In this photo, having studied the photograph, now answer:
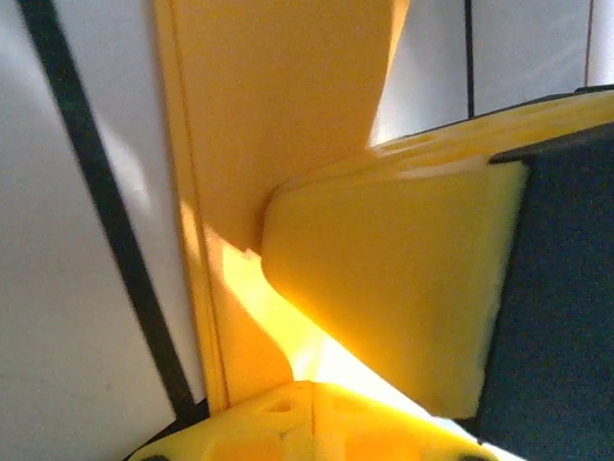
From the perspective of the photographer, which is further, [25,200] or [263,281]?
[263,281]

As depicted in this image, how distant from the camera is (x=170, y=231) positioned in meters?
0.068

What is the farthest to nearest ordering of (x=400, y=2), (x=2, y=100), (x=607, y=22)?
1. (x=607, y=22)
2. (x=400, y=2)
3. (x=2, y=100)

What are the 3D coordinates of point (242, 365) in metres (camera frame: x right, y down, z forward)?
(-0.012, 0.024, 0.082)

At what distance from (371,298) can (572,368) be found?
0.026 m

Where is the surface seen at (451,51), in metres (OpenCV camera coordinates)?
(0.035, -0.044, 0.115)

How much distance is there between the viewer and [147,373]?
69 mm

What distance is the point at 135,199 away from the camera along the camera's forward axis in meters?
0.063

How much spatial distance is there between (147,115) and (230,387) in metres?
0.047

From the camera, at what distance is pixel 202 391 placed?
3.05 inches

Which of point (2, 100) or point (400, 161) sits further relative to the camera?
point (400, 161)

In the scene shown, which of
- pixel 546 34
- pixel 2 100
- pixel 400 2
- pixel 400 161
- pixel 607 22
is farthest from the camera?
pixel 607 22

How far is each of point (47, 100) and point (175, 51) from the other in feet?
0.061

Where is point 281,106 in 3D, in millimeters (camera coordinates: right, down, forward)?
(-4, -21, 79)

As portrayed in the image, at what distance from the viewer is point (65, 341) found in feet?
0.196

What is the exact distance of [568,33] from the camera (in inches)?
6.66

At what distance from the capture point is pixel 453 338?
0.057 meters

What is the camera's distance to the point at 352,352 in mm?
67

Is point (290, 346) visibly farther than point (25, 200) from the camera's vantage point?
Yes

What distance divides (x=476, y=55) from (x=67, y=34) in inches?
4.07

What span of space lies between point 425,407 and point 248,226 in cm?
3.9

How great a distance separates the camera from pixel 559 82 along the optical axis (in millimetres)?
171

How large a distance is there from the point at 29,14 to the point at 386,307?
55mm
